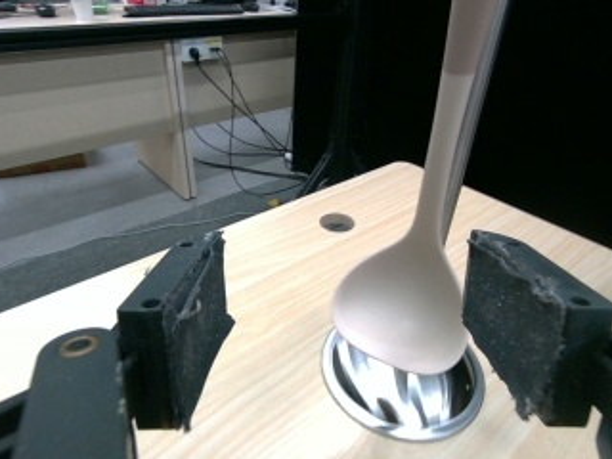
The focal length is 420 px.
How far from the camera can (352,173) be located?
163.3 cm

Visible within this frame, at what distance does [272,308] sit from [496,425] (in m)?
0.23

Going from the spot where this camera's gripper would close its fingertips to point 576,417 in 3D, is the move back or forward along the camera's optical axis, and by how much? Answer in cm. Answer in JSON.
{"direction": "back", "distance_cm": 3.8}

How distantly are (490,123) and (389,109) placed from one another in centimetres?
39.3

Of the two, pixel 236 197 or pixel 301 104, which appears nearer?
pixel 301 104

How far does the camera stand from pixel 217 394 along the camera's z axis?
13.57 inches

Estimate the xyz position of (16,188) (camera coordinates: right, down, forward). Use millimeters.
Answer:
(-1270, -180, 1819)

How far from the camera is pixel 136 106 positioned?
1484 millimetres

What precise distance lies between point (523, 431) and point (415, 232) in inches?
8.62

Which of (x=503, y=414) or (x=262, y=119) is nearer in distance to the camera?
(x=503, y=414)

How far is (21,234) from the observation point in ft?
5.09

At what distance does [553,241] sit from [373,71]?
3.434 feet

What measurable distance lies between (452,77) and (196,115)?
62.80 inches

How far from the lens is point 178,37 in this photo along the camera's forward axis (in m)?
1.02

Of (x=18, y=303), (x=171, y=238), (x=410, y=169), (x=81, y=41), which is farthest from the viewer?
(x=171, y=238)

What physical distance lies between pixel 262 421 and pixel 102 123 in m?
1.40

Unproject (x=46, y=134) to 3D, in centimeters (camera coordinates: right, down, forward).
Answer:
(-84.4, -30.9, 135.1)

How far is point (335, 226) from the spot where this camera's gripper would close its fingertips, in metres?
0.46

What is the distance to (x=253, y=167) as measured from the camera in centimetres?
207.8

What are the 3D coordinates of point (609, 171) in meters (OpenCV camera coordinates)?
(0.719, -0.138, 0.962)

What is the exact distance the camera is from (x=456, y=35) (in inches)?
6.74

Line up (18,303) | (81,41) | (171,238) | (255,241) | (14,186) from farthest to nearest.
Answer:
(14,186) → (171,238) → (18,303) → (81,41) → (255,241)

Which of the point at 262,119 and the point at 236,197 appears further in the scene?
the point at 262,119

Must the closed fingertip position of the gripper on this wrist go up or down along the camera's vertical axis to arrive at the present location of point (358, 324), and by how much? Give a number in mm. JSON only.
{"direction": "down", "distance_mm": 53}

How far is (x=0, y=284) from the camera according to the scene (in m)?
1.33

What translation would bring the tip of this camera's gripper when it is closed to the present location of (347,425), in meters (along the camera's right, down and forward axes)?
(0.020, 0.149, 0.214)

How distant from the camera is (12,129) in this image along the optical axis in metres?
1.28
